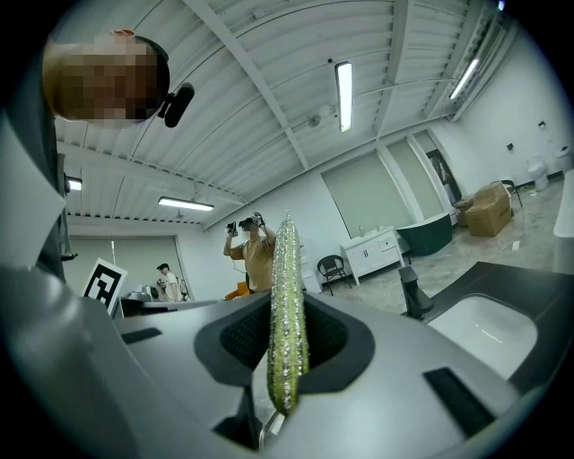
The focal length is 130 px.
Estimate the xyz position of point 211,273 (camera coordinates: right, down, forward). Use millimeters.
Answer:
(-2471, 1573, 3932)

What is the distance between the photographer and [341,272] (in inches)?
107.87

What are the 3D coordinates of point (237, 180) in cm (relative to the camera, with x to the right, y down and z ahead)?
(-108.7, -99.8, 277.5)

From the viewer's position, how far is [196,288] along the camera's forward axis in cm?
332.2

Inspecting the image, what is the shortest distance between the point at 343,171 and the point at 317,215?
4.137 feet

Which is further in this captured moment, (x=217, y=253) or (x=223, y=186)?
(x=217, y=253)

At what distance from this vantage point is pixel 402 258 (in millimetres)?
2012

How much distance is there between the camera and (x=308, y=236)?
311.8cm

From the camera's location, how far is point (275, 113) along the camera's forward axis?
4.699 feet

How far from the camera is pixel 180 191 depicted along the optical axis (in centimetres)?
198.6

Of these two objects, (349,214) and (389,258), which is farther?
(349,214)

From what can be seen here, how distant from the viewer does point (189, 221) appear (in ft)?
12.046

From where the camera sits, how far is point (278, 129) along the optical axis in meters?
1.865

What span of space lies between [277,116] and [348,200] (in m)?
2.274

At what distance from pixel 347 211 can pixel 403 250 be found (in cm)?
149.3

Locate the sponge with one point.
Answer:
(288, 305)

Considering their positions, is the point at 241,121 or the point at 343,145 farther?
the point at 343,145

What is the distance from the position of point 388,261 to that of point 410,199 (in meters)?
1.558
